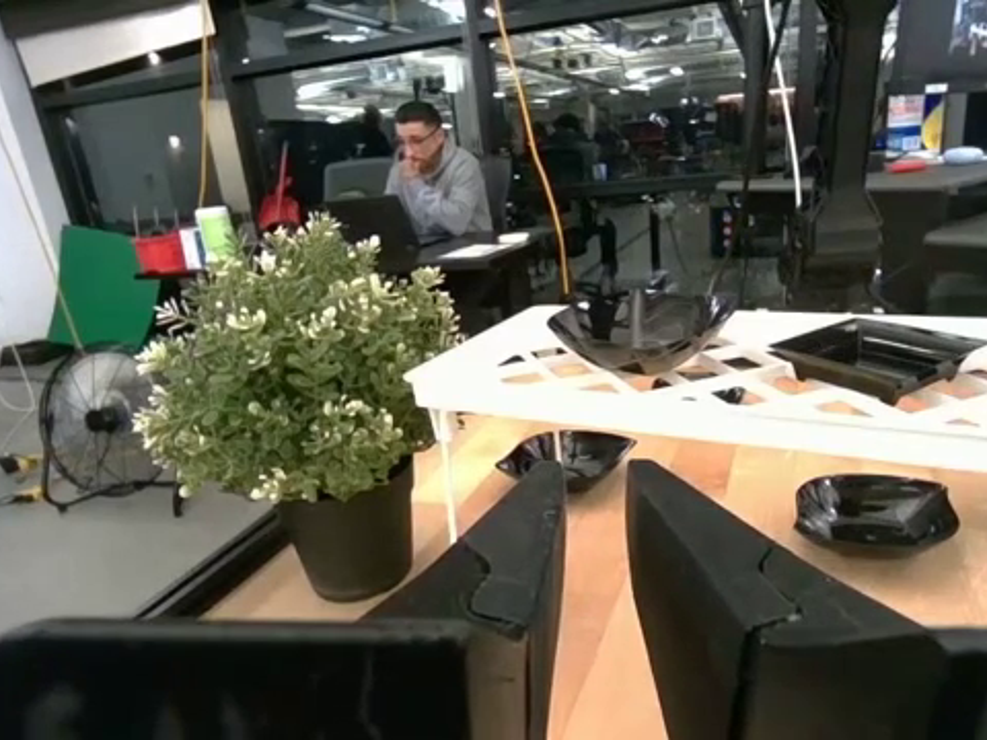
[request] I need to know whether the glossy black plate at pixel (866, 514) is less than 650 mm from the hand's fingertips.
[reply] Yes.
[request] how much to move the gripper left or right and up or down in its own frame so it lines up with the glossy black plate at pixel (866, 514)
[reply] Right 183 mm, then down 154 mm.
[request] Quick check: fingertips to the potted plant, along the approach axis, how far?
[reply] ~189 mm.
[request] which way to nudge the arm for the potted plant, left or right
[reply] Left.
